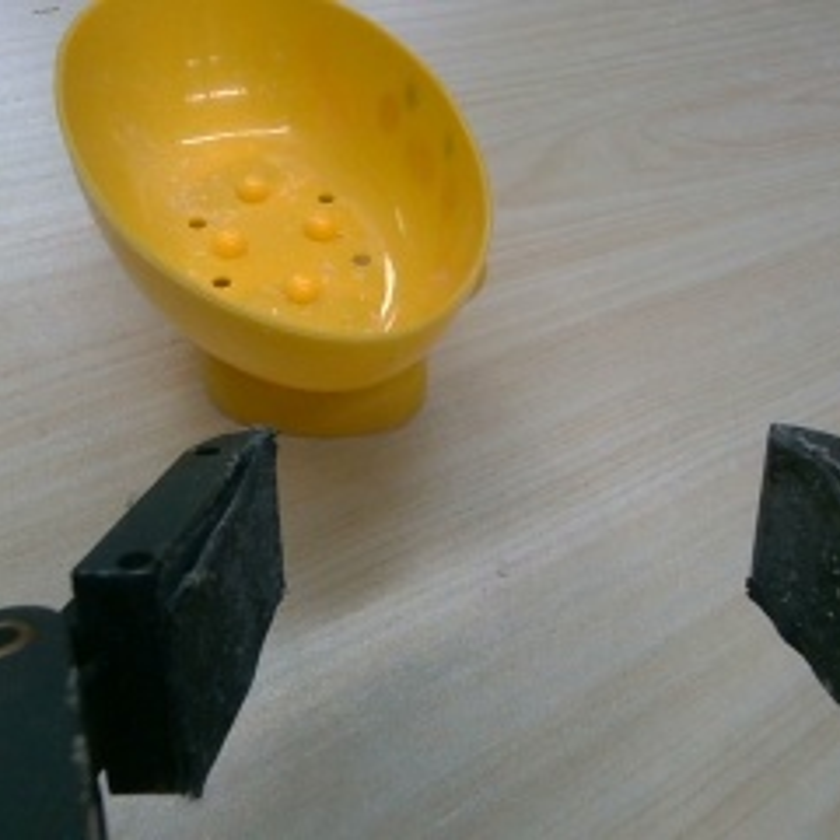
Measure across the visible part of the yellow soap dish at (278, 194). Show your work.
True span ≈ 6.9 cm
Edges: (96, 218), (491, 218)
Apparent span = 491 − 96 = 395 px
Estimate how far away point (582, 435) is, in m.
0.185
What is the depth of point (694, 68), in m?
0.321
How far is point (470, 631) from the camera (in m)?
0.149
